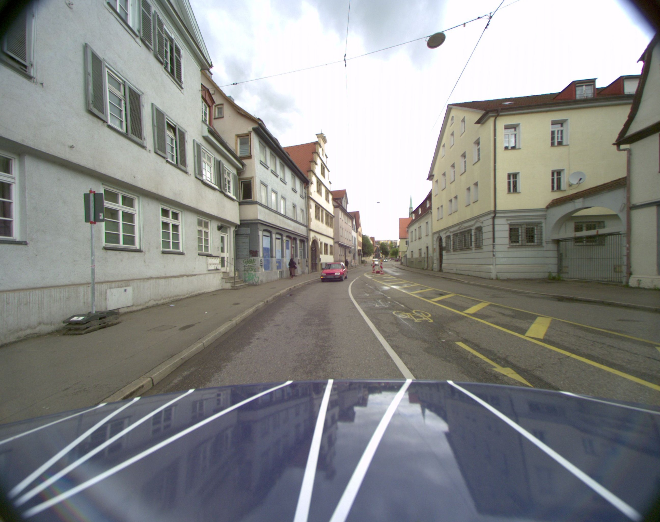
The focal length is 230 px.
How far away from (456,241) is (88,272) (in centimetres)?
2338

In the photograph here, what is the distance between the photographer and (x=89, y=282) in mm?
5508

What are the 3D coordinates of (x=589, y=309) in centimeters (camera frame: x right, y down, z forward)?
(870, 153, 780)

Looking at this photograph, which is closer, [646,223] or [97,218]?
[97,218]

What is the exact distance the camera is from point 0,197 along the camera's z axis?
4.31 meters

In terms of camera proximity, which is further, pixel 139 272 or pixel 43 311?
pixel 139 272

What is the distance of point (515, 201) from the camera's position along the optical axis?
14.9 meters

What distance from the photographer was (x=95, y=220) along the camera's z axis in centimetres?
491

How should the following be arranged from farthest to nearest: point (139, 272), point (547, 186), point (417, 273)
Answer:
point (417, 273)
point (547, 186)
point (139, 272)

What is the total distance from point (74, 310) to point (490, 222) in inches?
777

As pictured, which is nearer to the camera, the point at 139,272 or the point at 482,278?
the point at 139,272

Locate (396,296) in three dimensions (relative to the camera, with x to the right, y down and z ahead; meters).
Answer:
(2.98, 1.49, 10.58)

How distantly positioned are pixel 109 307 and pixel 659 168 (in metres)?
19.8

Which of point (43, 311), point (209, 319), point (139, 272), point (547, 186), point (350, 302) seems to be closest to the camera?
point (43, 311)

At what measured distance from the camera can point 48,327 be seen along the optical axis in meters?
4.64

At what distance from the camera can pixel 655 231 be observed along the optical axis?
9.44 meters

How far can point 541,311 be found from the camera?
24.3 ft

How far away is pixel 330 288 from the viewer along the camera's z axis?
14039 millimetres

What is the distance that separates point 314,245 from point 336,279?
10004 millimetres

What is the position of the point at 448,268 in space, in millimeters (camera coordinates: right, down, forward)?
(11448, 446, 22572)

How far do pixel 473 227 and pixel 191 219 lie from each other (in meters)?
18.6

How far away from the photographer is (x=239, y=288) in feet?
39.1

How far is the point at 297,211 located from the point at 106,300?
1639 centimetres
